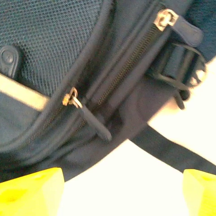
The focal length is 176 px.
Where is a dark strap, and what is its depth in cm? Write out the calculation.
Location: (180, 155)
Endpoints: (181, 171), (192, 152)
Apparent size = sqrt((192 - 181)^2 + (171 - 152)^2) = 22 px
True size: about 2.2 cm
Depth = focal length * true size / apparent size = 176 * 2.2 / 22 = 17.6 cm
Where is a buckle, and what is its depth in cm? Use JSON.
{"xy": [180, 67], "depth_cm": 13.2}
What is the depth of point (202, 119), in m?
0.18
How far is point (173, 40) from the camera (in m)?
0.13
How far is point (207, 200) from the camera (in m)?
0.07
